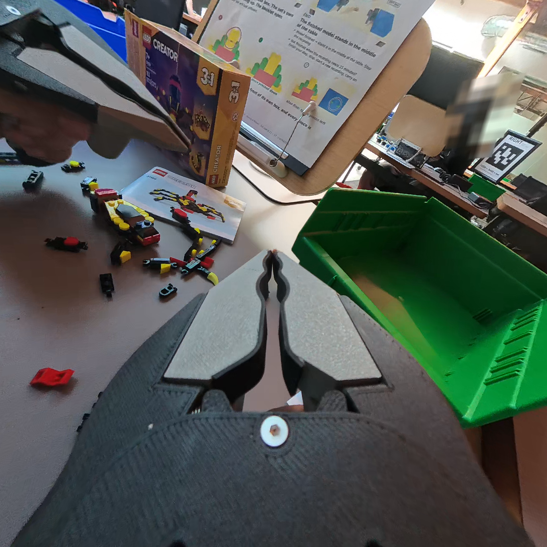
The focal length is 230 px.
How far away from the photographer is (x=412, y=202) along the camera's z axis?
1.148ft

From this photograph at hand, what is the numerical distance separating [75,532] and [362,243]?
0.359m

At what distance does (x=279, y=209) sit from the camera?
378 millimetres

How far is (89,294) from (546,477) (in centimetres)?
37.7

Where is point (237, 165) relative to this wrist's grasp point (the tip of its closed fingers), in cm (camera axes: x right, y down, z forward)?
(-6.7, -19.0, 27.9)

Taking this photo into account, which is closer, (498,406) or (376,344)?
(376,344)

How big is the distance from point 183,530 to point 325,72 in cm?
40.9

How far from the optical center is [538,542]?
14.2cm

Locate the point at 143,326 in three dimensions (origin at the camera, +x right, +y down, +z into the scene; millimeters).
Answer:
(-97, 39, 171)

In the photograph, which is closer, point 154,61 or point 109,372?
point 109,372

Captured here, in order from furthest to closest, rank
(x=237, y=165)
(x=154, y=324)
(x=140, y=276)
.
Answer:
(x=237, y=165)
(x=140, y=276)
(x=154, y=324)

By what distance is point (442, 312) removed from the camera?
1.122ft

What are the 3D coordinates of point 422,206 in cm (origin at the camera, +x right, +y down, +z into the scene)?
(24.7, -11.2, 38.0)

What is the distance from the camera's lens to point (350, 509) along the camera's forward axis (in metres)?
0.040

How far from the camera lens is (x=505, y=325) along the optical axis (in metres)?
0.293

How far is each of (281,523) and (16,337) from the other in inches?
7.33

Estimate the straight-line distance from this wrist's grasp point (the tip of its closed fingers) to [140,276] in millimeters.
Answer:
125

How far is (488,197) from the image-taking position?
1468 millimetres

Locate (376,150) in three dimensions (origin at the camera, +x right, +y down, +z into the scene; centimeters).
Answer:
(63.6, -75.8, 141.2)

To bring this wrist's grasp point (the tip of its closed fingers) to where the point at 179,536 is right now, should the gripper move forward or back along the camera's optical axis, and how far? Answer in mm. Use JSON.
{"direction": "back", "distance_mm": 116}

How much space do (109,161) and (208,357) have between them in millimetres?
341

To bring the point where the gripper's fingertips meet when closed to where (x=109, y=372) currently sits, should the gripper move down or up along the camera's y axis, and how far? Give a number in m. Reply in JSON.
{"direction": "down", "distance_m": 0.076}

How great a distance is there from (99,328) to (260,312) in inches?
5.44

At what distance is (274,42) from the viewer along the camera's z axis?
32.1cm

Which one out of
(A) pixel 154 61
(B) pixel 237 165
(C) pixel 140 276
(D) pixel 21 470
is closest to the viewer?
(D) pixel 21 470

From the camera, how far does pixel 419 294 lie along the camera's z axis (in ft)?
1.154
